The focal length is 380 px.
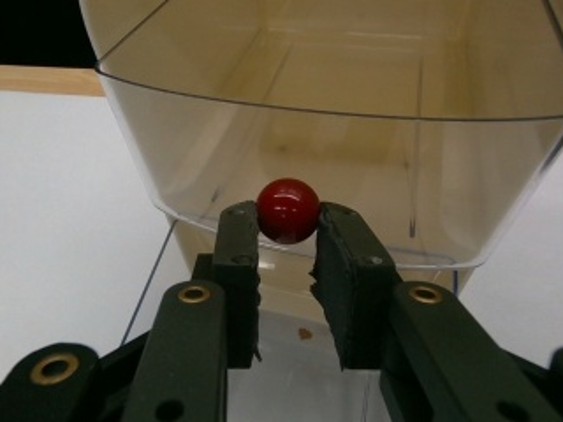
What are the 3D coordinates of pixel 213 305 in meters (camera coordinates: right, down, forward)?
(-0.012, 0.016, 0.066)

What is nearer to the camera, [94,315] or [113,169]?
[94,315]

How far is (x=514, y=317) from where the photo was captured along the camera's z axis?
222 millimetres

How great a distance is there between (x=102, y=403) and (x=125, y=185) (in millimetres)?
273

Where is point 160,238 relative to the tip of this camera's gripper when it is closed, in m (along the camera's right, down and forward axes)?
(-0.088, 0.013, 0.158)

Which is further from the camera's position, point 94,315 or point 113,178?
point 113,178

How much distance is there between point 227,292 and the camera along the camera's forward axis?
75 mm

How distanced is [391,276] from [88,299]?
225mm

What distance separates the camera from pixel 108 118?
372mm

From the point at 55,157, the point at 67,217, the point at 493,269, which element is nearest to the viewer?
the point at 493,269

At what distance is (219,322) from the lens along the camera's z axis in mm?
62

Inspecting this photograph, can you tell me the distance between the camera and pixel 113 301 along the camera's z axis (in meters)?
0.24

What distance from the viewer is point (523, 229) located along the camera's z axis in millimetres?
261

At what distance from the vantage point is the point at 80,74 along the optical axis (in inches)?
18.49

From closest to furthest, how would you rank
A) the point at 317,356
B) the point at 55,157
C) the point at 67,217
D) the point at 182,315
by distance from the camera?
the point at 182,315
the point at 317,356
the point at 67,217
the point at 55,157

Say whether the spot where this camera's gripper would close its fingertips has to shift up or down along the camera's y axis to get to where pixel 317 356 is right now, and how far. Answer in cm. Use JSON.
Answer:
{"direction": "down", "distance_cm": 7.3}

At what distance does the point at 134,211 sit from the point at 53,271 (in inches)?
2.75

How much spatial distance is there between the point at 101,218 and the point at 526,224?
0.30m

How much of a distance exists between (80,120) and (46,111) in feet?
0.16

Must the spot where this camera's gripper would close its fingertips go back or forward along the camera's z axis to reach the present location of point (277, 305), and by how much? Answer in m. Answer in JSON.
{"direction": "forward", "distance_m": 0.115}

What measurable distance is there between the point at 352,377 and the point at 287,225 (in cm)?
13.6

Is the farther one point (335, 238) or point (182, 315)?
point (335, 238)

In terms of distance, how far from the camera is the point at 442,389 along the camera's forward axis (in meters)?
0.05

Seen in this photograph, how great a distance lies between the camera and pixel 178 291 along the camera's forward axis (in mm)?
70

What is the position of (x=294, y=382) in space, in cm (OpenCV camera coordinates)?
(0.7, 9.1, 20.4)

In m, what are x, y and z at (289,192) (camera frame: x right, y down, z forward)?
(0.002, -0.005, 0.105)

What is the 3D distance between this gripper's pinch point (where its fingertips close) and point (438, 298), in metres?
0.05
